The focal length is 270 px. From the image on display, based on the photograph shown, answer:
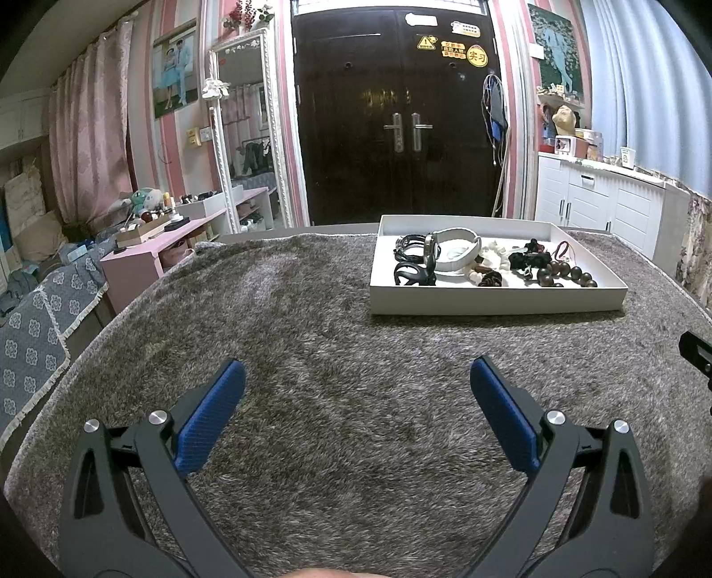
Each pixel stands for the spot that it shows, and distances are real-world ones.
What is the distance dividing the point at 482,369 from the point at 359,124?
1.868 meters

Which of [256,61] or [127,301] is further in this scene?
[256,61]

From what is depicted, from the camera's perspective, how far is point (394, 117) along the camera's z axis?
1572 mm

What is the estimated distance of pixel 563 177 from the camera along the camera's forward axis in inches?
43.90

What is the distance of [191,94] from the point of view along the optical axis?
121.0 cm

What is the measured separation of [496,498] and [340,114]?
1943 millimetres

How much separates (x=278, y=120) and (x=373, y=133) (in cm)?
64.0

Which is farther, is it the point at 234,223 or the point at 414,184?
the point at 414,184

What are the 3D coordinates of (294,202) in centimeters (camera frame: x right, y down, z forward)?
(-37.7, -50.8, 163.4)

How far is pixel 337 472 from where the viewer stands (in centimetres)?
13.4

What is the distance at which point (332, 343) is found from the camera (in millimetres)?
242

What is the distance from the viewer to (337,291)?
320 millimetres

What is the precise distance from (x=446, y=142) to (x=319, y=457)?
1933 mm

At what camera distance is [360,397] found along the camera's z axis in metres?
0.187

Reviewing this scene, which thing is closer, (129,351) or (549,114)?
(129,351)

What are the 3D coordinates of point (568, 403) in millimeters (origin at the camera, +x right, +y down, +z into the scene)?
(162, 91, 148)

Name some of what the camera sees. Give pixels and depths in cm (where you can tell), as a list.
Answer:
- shaggy grey rug (311, 320): 27.3 cm
- white band (455, 250)

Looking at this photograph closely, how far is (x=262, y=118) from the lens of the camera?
1.416m
